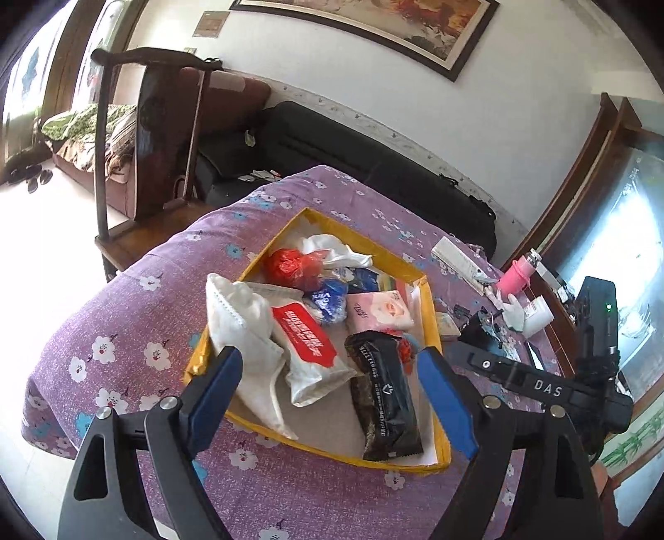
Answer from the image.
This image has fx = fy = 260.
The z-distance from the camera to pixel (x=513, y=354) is 0.402m.
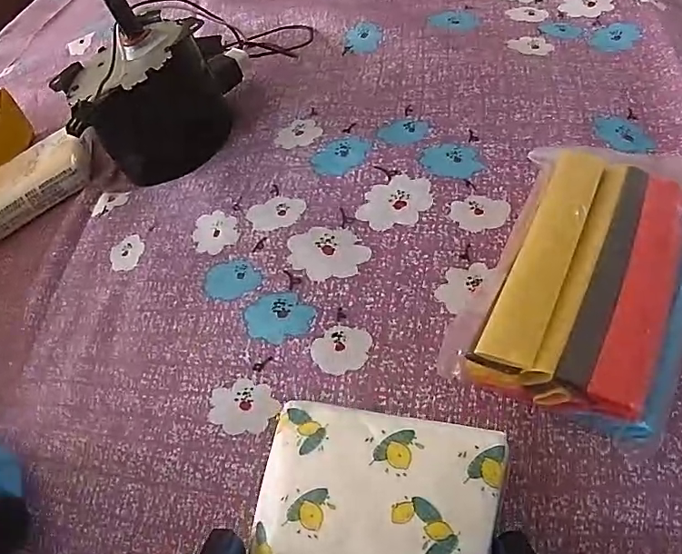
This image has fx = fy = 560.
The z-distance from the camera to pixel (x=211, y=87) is 0.227m.
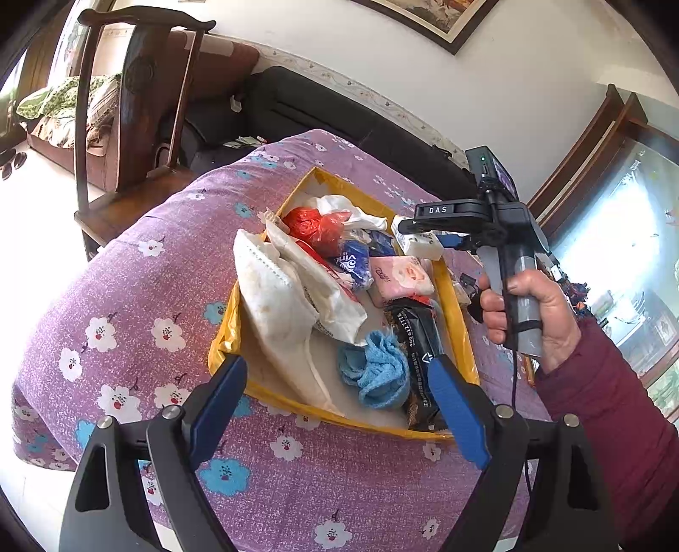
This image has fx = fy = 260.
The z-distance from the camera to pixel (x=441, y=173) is 1.520m.
